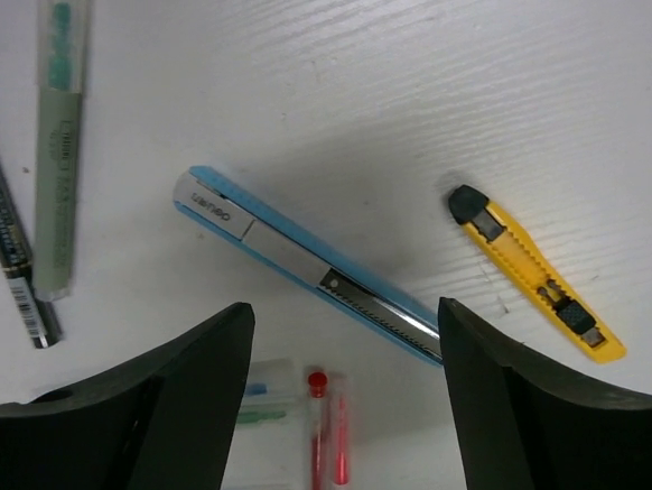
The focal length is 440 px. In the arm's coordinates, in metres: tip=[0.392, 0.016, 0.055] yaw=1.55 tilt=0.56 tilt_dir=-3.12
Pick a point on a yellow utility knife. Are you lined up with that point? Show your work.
Yellow utility knife: pixel (536, 275)
Spot straight below the gripper: (349, 282)
Offset right in the image ≈ 0.072 m
Offset up in the image ≈ 0.002 m
Image right, in the arm's axes = (cos(yaw), sin(yaw)) = (cos(1.55), sin(1.55)) = (0.021, 1.000)
Image up, in the arm's axes = (-sin(yaw), cos(yaw)) = (-1.000, 0.021)
Move = offset right * image right + offset up * image up = 0.072 * (0.021, 1.000) + 0.002 * (-1.000, 0.021) = (0.000, 0.072) m
Target = tip + move = (0.392, 0.016) + (0.000, 0.072) = (0.392, 0.088) m
Distance to move = sqrt(0.000^2 + 0.072^2) = 0.072 m
Lined up (within 0.02 m)? 0.072 >= 0.02, so no
